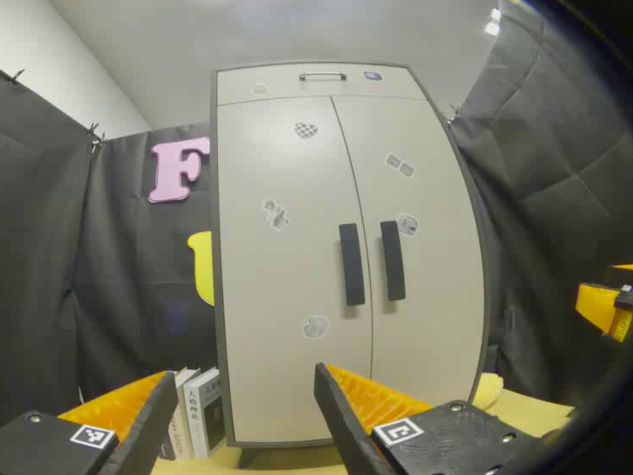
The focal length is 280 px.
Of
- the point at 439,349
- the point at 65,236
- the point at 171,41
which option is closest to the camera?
the point at 439,349

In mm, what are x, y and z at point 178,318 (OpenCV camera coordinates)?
(-498, 353, 887)

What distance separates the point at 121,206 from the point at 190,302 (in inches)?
22.34

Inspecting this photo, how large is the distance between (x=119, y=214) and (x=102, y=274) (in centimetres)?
30.9

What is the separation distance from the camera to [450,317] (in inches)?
18.33

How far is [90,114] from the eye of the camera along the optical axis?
55.90 inches

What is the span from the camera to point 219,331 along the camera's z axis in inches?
17.26

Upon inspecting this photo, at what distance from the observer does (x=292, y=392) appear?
0.43 m

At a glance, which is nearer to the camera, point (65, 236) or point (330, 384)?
point (330, 384)

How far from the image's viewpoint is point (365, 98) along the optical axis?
58.5 cm

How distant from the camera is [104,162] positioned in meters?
0.95

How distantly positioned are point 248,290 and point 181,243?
64.6 centimetres

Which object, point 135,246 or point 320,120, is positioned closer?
point 320,120

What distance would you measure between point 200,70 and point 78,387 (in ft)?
9.54

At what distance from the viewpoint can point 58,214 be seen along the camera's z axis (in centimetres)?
70.8

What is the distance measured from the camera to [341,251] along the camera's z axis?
0.49m

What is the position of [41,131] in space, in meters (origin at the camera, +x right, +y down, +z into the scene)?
(-1.064, -0.514, 0.595)
